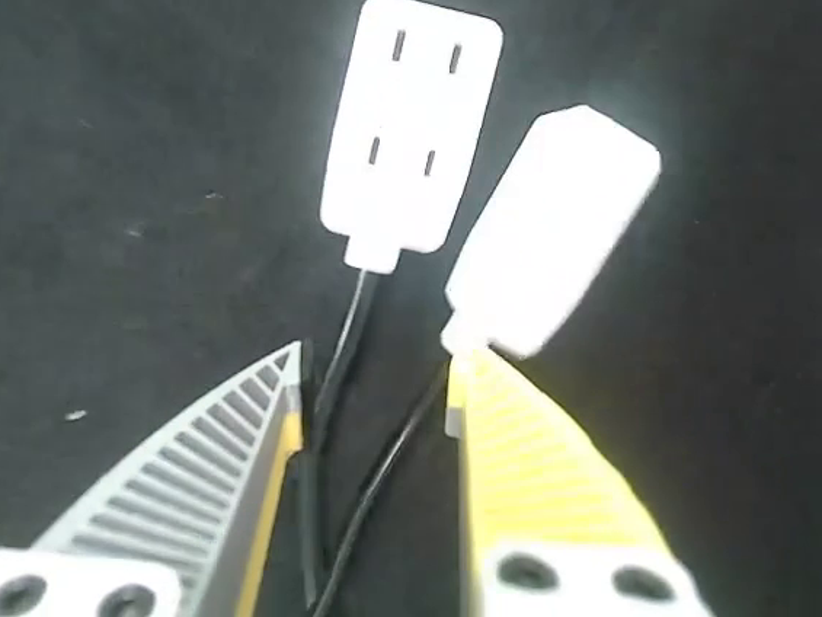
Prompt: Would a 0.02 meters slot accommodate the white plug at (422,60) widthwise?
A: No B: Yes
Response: A

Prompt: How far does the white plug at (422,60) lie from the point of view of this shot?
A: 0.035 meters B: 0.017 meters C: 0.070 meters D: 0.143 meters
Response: D

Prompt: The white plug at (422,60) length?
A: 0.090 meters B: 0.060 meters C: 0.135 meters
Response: B

